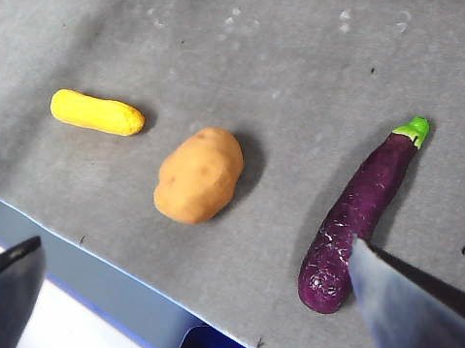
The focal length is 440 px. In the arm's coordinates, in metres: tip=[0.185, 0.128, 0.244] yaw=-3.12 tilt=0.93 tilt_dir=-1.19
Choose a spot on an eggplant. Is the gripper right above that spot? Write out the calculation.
Eggplant: pixel (323, 285)
Where the gripper would land: (331, 332)
Error right in the image ≈ 0.004 m
Error up in the image ≈ 0.027 m
Image right, in the arm's axes = (cos(yaw), sin(yaw)) = (cos(-3.12), sin(-3.12)) = (-1.000, -0.022)
Image up, in the arm's axes = (-sin(yaw), cos(yaw)) = (0.022, -1.000)
Move = error right × image right + error up × image up = 0.004 × (-1.000, -0.022) + 0.027 × (0.022, -1.000) = (-0.003, -0.027) m
Goal = tip + move = (0.185, 0.128) + (-0.003, -0.027) = (0.182, 0.101) m
Distance to move = √((-0.003)² + (-0.027)²) = 0.027 m
Lined up (within 0.02 m)? 0.027 ≥ 0.02, so no
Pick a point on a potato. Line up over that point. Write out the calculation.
Potato: pixel (198, 176)
Where the gripper would land: (331, 332)
Error right in the image ≈ -0.083 m
Error up in the image ≈ 0.118 m
Image right, in the arm's axes = (cos(yaw), sin(yaw)) = (cos(-3.12), sin(-3.12)) = (-1.000, -0.022)
Image up, in the arm's axes = (-sin(yaw), cos(yaw)) = (0.022, -1.000)
Move = error right × image right + error up × image up = -0.083 × (-1.000, -0.022) + 0.118 × (0.022, -1.000) = (0.086, -0.116) m
Goal = tip + move = (0.185, 0.128) + (0.086, -0.116) = (0.271, 0.012) m
Distance to move = √(0.086² + (-0.116)²) = 0.144 m
Lined up before moving (within 0.02 m)? 0.144 ≥ 0.02, so no
